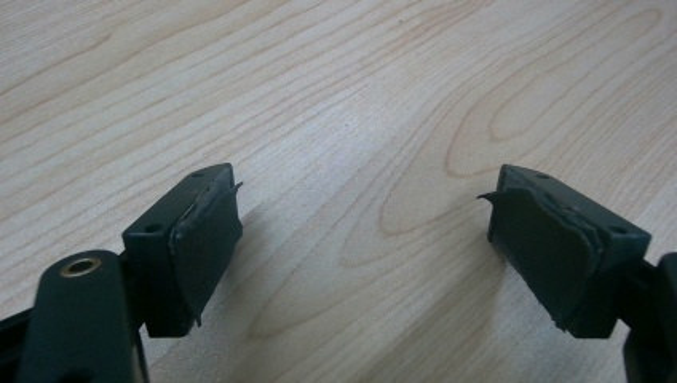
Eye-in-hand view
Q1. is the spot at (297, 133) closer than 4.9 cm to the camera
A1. no

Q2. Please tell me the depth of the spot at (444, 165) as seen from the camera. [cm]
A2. approximately 11 cm

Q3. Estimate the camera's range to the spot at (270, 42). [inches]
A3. approximately 5 in

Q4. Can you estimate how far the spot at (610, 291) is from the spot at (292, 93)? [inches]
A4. approximately 4 in

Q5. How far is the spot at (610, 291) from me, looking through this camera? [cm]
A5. approximately 6 cm

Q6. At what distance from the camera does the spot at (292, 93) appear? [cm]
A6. approximately 13 cm

